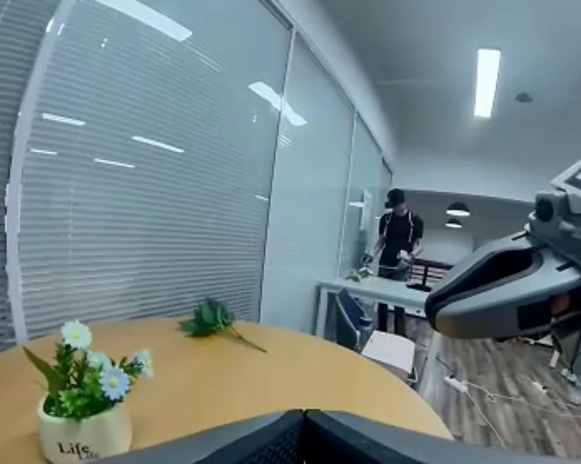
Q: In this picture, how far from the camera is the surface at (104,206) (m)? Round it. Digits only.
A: 0.8
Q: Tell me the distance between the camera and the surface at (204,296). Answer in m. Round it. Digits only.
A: 1.1
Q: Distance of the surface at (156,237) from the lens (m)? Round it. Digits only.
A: 0.9
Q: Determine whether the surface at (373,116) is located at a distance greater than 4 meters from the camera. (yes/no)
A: No
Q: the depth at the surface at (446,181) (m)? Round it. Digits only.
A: 3.9
